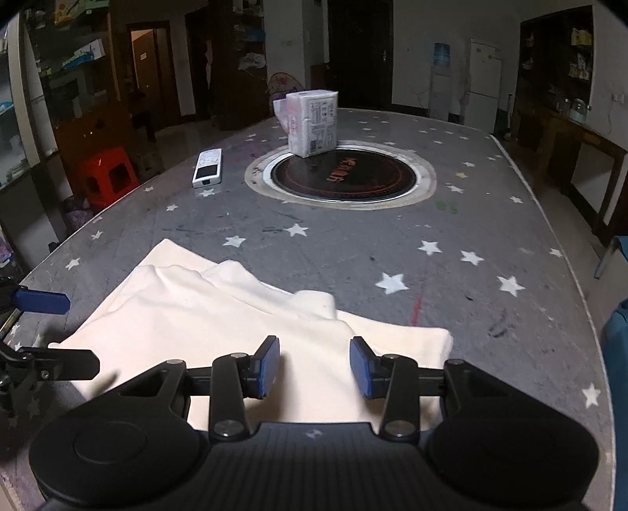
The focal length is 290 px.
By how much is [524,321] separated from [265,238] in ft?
0.87

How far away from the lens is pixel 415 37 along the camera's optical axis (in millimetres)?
3138

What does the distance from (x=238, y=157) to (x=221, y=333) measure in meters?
0.42

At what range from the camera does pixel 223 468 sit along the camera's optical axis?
4.2 centimetres

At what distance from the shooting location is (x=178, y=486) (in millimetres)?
36

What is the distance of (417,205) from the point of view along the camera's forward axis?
1.160ft

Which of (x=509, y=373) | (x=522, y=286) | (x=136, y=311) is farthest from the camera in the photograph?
(x=522, y=286)

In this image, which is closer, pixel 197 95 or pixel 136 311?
pixel 136 311

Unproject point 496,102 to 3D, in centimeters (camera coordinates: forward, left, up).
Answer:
(301.7, -259.9, 242.1)

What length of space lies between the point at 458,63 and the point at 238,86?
3.20 metres

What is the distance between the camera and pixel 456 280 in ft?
0.81

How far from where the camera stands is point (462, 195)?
381mm

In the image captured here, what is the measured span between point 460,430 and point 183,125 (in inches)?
204.11

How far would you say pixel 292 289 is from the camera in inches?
9.63

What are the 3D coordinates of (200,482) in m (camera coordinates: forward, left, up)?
(0.038, 0.019, -0.036)

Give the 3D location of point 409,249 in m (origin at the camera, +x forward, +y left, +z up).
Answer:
(0.283, -0.097, 0.023)

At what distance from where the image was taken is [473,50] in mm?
2658

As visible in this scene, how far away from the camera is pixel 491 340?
194 millimetres

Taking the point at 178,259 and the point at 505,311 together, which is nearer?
the point at 505,311

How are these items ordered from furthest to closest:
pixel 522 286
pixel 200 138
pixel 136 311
pixel 200 138 > pixel 522 286 > pixel 136 311

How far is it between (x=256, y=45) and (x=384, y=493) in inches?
175.37

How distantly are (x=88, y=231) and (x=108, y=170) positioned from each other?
1646 millimetres
